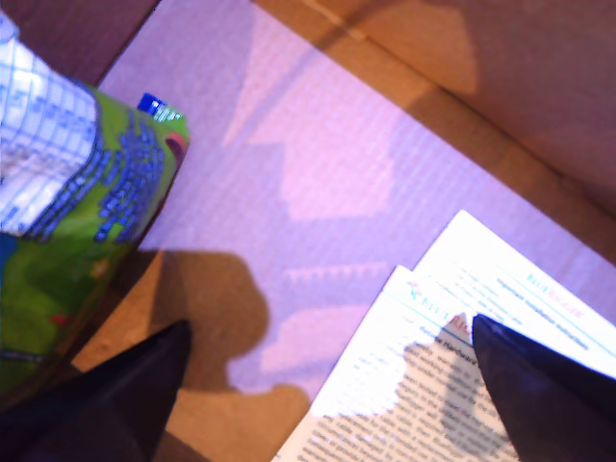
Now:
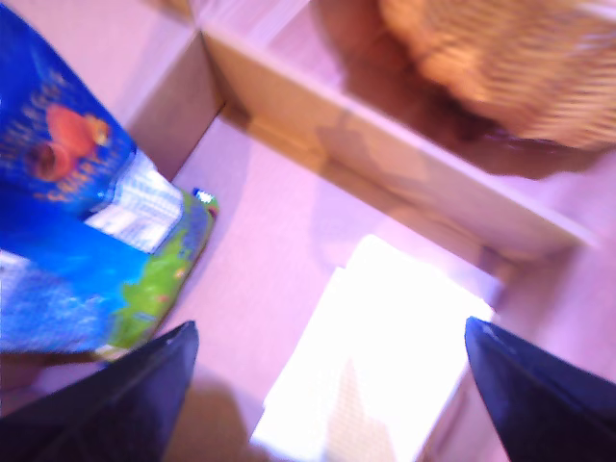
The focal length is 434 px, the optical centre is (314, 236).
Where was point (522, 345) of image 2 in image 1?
on the gripper
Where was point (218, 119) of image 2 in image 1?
out of view
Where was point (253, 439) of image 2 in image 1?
out of view
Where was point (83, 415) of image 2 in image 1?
on the gripper
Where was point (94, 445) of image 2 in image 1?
on the gripper
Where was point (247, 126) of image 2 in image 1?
out of view
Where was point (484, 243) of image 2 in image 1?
out of view
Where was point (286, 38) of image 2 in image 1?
out of view
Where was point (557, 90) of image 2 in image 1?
out of view
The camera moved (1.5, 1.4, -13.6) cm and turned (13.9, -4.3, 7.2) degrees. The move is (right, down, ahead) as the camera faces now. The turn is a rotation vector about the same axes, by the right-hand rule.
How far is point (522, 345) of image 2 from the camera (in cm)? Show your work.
Match in image 1: it moves with the camera, so can't triangulate
Depth by eye: about 10.9 cm
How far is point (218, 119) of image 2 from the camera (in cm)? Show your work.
Match in image 1: out of view, so can't triangulate
Depth by eye: about 28.1 cm
